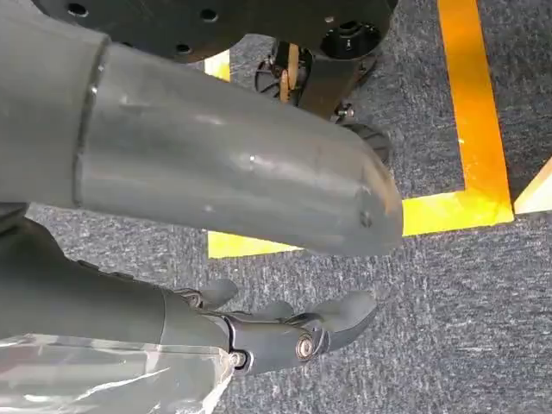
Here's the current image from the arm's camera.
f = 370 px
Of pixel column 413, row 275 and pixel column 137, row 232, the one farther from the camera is pixel column 137, row 232.
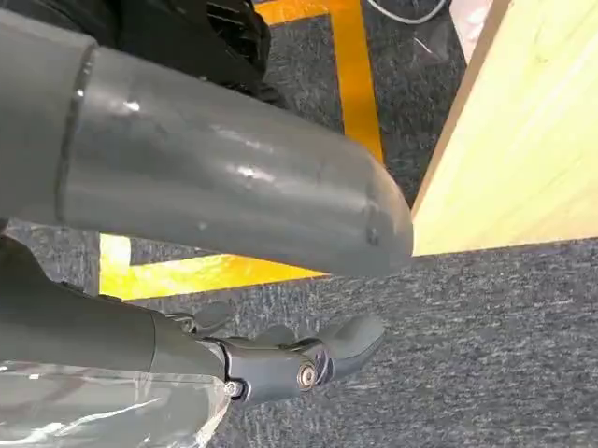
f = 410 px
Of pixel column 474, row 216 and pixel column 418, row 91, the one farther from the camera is pixel column 418, row 91.
